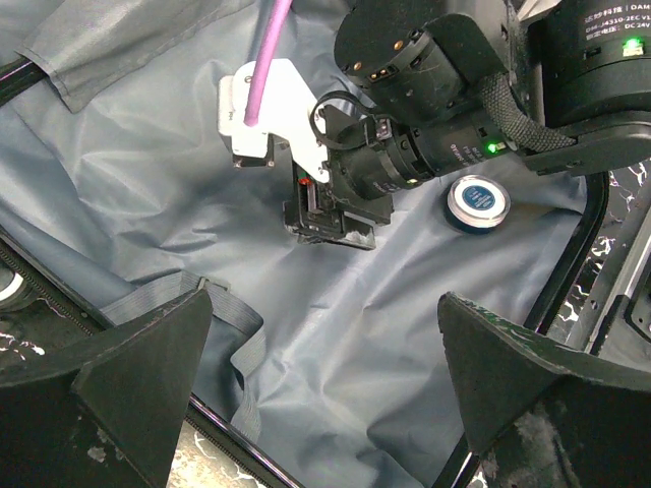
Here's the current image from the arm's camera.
The depth of the blue lid located at (477, 202) is 424 millimeters.
When pixel (198, 123) and pixel (4, 146) are compared by distance to the camera, the closer is pixel (4, 146).
The distance between the lens and pixel (80, 116) is 320 millimeters.
The depth of pixel (27, 429) is 60 millimeters.
The image puts pixel (30, 379) at a depth of 63 millimeters.
Of pixel (238, 128) and pixel (113, 449), the one farther from the camera is pixel (238, 128).
A straight line from pixel (198, 123) to the blue lid located at (477, 202) would be 298 millimeters long.
